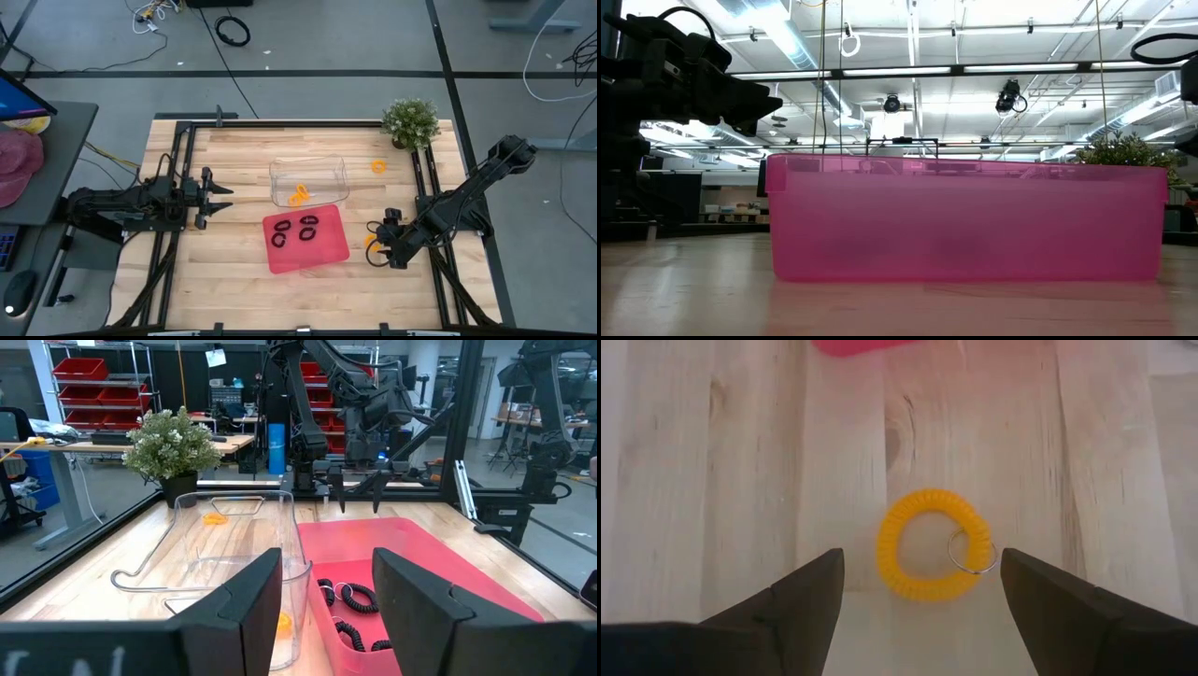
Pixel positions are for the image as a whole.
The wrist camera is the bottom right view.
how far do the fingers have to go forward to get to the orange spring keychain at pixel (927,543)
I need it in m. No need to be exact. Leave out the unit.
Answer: 0.04
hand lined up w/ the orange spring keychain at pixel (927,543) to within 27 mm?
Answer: Yes
